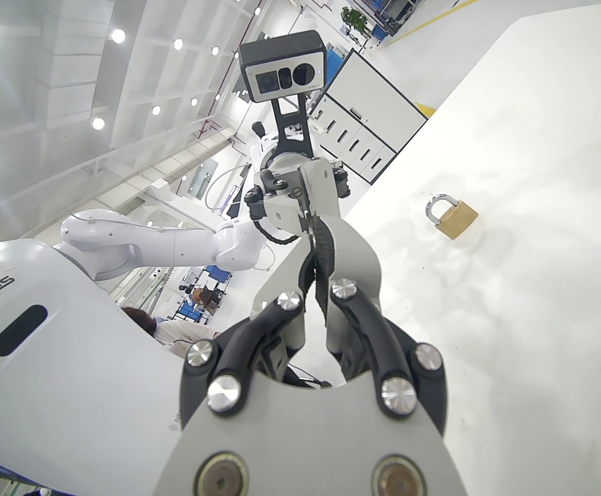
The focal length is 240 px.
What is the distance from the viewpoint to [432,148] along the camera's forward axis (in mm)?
444

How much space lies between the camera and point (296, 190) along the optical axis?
0.654 feet

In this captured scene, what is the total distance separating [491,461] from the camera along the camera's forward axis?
0.17m

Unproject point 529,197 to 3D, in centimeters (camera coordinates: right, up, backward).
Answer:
(24.9, 5.5, -23.4)

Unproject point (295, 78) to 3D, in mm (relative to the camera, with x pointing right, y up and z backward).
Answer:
(-3, 136, -177)

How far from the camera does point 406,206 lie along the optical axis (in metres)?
0.43

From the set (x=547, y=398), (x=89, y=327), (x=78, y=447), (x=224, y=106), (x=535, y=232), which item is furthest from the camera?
(x=224, y=106)

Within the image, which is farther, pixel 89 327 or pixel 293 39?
pixel 89 327

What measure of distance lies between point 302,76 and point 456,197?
0.931 ft

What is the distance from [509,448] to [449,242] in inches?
8.66

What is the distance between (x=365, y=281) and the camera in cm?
9.6

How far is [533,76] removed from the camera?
291 mm

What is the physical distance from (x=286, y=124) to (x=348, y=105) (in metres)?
1.96

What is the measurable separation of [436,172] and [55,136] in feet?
15.14

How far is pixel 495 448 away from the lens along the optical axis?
0.17 meters

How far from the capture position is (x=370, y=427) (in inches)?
2.11

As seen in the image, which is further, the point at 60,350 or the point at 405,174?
the point at 405,174

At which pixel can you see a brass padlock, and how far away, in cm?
[452, 216], 28.5 cm
